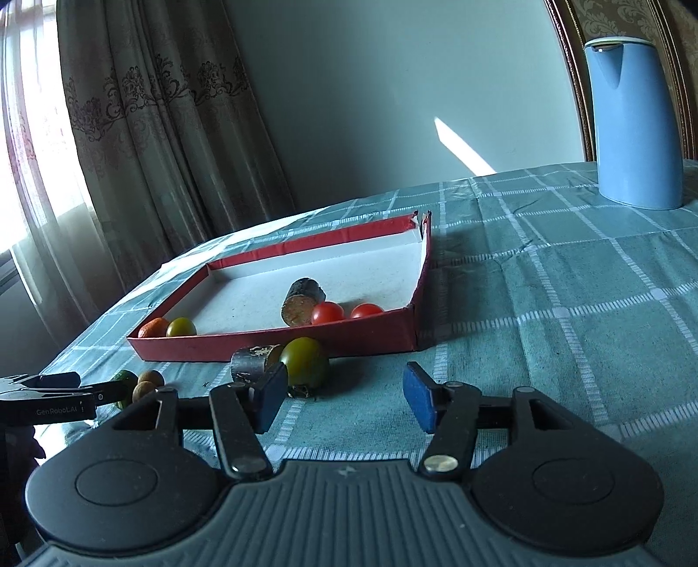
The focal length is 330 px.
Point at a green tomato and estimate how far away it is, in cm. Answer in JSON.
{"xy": [304, 357], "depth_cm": 20.2}
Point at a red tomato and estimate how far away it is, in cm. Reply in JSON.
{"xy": [326, 312], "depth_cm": 25.0}
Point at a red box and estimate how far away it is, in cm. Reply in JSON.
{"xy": [371, 262], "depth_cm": 35.8}
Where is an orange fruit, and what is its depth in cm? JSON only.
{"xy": [156, 327], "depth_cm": 31.5}
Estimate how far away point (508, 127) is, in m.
0.855
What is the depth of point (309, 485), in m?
0.051
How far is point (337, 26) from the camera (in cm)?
92.6
